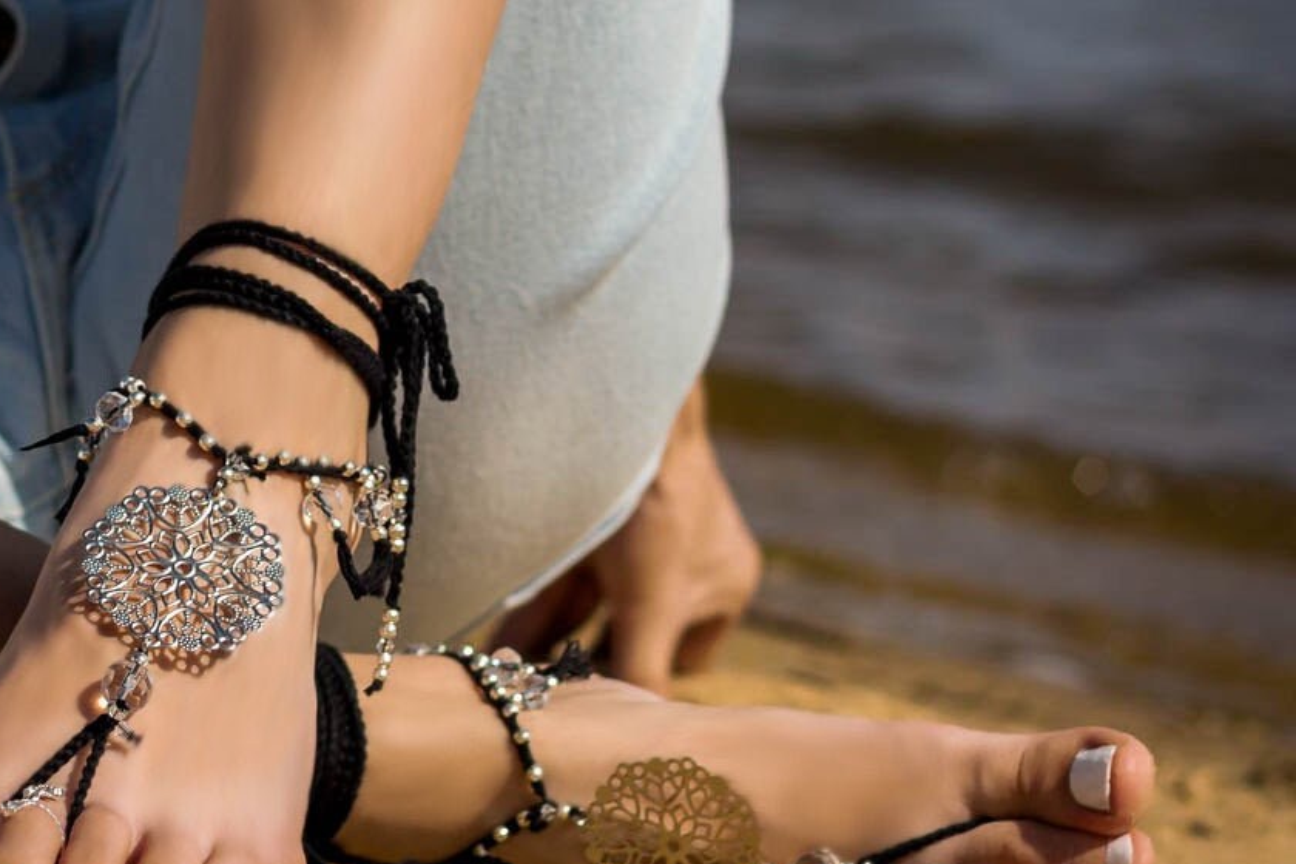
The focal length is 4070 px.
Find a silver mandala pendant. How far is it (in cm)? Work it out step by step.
Location: (182, 570)
Edge pixels: (82, 546), (281, 593)
Size in the image = √((281 − 82)² + (593 − 546)²) = 204 px
Physical size ≈ 4.7 cm
Depth = focal length × physical size / size in the image = 4070 × 4.7 / 204 = 93.8 cm
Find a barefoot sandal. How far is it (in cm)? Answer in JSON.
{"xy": [624, 829], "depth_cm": 106.3}
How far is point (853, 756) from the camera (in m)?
1.07
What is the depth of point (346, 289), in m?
0.95
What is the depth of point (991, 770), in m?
1.06
